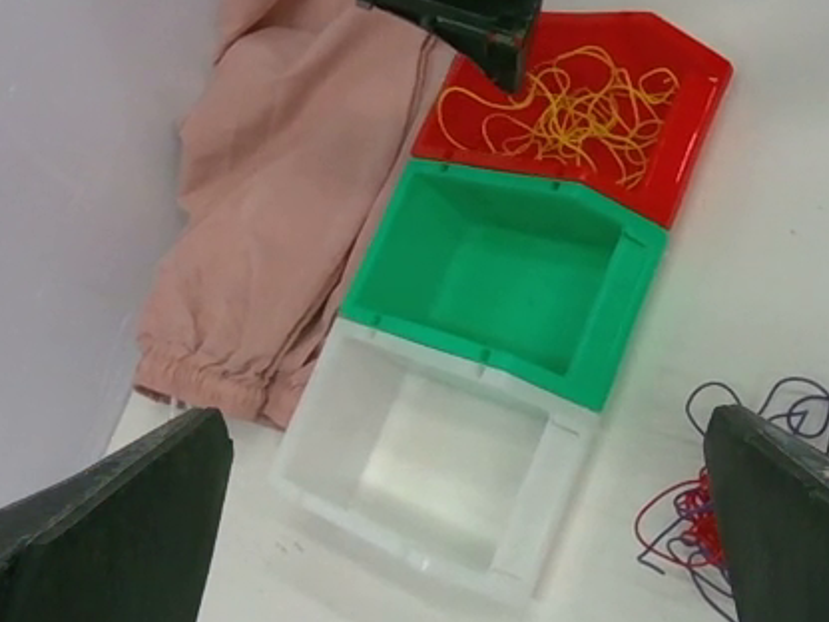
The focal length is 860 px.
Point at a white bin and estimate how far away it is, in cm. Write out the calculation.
Position in the image: (429, 457)
Edges: (300, 407), (565, 514)
Apparent span = √((565 − 300)² + (514 − 407)²) = 286 px
True span ≈ 18.5 cm
Distance from the camera = focal length × true span / apparent span = 860 × 18.5 / 286 = 55.6 cm
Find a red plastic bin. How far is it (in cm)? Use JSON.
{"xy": [646, 44], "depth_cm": 55.2}
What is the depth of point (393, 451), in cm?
60.6
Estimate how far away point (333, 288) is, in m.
0.662
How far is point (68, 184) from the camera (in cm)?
72.7
